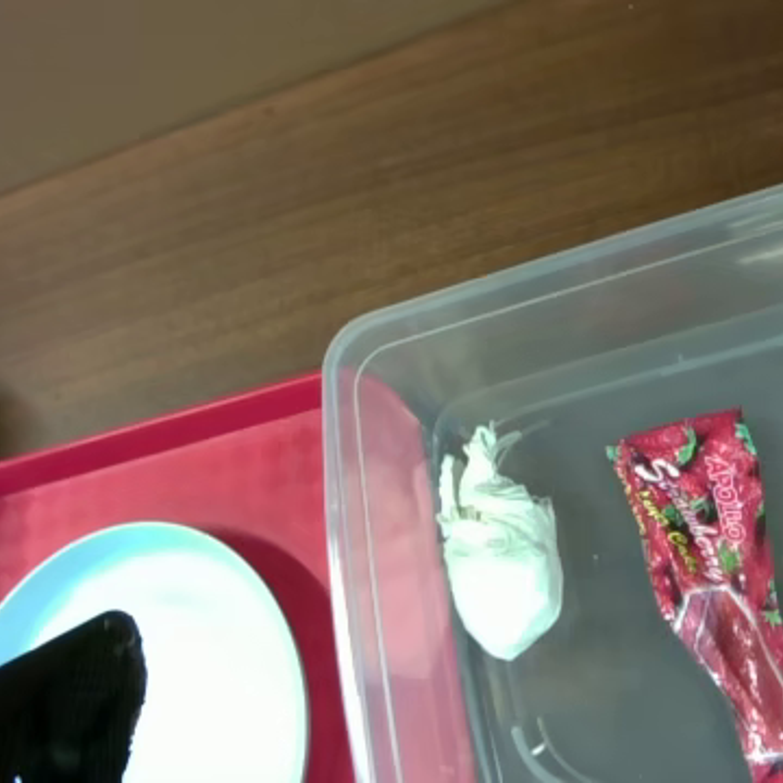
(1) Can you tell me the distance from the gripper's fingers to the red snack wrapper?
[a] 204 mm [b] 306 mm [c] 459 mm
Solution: a
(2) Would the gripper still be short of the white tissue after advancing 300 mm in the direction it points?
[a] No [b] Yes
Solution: a
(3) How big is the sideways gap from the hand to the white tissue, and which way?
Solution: right by 4 mm
